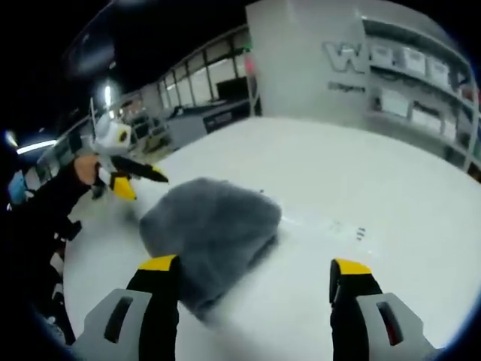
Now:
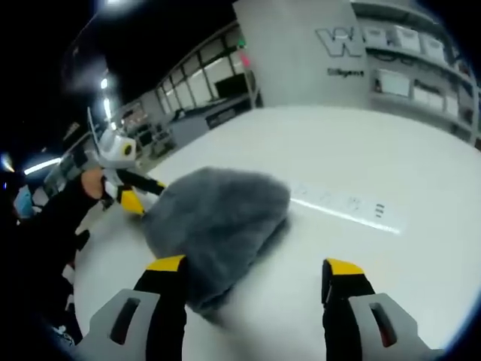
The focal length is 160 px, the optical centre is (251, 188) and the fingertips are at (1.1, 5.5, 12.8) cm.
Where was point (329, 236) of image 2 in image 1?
[312, 254]
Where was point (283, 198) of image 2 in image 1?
[274, 217]
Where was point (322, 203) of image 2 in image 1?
[308, 222]
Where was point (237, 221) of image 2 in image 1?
[230, 234]
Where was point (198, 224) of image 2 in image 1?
[193, 232]
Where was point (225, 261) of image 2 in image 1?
[218, 269]
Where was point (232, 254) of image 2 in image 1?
[225, 264]
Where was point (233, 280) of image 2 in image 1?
[225, 287]
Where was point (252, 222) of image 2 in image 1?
[245, 237]
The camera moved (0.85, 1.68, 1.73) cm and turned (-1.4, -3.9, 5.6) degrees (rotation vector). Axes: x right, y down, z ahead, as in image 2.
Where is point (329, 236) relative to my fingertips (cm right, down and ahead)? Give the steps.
Same point in image 1: (312, 254)
Lens distortion: too large to triangulate
Depth ≈ 17.1 cm
Right of the camera ≈ 9.5 cm
Down from the camera ≈ 5.9 cm
From the fingertips = (right, down, depth) - fingertips = (9.5, 5.9, 17.1) - (1.1, 5.5, 12.8) = (8.4, 0.4, 4.3) cm
Between the fingers? no
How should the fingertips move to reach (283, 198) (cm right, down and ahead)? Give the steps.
Same point in image 1: (274, 217)
Lens distortion: too large to triangulate
Depth ≈ 17.7 cm
Right of the camera = (x - centre x) · depth / focal length = (283 - 251) · 17.7 / 160 = 3.5 cm
Down from the camera = (y - centre y) · depth / focal length = (198 - 188) · 17.7 / 160 = 1.1 cm
From the fingertips = (right, down, depth) - fingertips = (3.5, 1.1, 17.7) - (1.1, 5.5, 12.8) = (2.4, -4.4, 4.9) cm
Between the fingers? no
